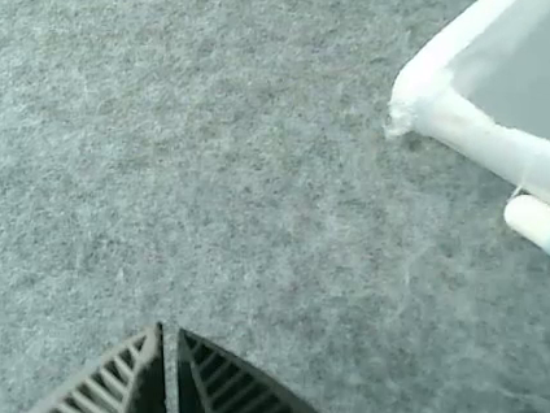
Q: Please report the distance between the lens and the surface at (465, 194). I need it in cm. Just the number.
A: 18.0
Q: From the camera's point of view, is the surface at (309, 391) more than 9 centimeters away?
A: yes
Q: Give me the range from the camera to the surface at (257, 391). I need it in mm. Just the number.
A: 109
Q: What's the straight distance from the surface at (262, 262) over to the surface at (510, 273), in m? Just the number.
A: 0.074
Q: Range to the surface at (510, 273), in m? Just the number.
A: 0.164
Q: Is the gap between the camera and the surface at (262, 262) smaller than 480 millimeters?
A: yes
